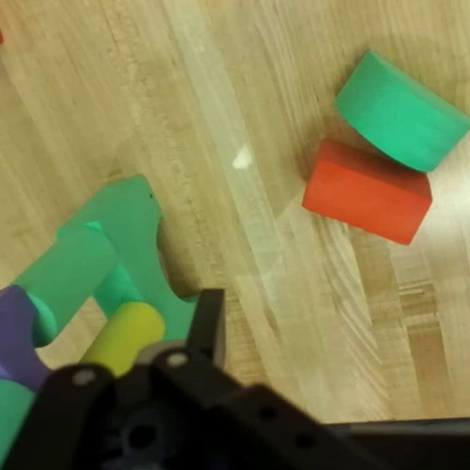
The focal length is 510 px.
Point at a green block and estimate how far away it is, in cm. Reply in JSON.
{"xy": [414, 126], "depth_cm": 29.3}
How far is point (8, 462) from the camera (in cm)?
8.2
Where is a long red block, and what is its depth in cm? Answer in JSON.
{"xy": [368, 192], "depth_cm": 32.2}
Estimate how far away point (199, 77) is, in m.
0.346
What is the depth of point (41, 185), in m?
0.417
